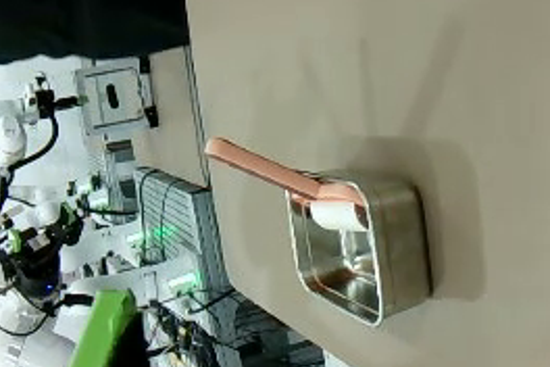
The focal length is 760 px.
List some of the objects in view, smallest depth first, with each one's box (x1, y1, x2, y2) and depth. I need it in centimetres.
- square metal container: [285, 171, 431, 327], 59.8 cm
- pink handled brush: [204, 138, 367, 231], 66.1 cm

